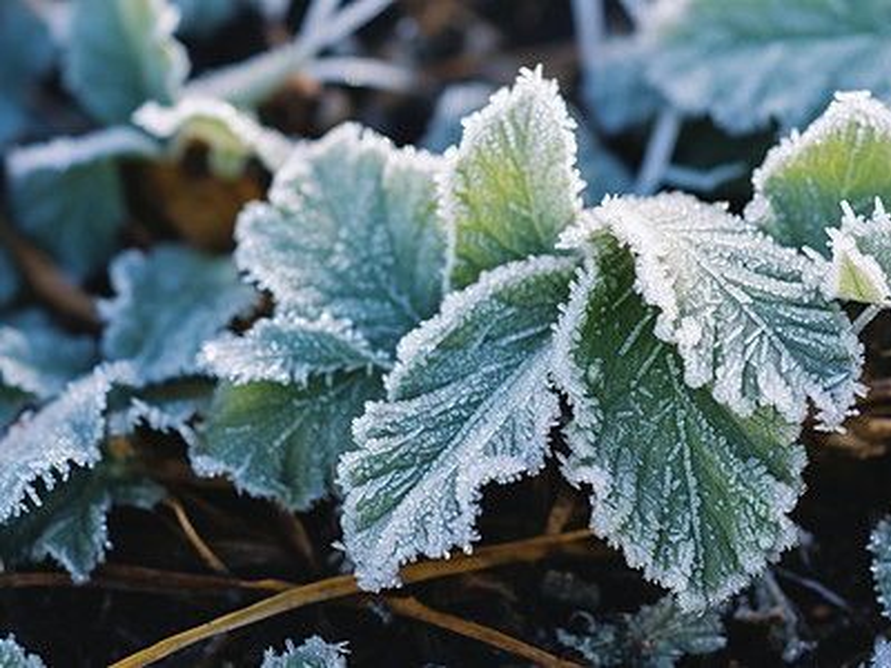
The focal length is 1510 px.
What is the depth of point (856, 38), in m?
0.255
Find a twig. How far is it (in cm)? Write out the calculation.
Location: (194, 535)
Opposite edges: (165, 497), (221, 573)
Span in pixels = √((221 − 165)² + (573 − 497)²) = 94 px
Physical span ≈ 1.4 cm
Distance from the camera = focal length × physical span ÷ span in pixels = 1510 × 1.4 ÷ 94 = 22.5 cm
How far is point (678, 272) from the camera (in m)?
0.194
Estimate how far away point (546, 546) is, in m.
0.222
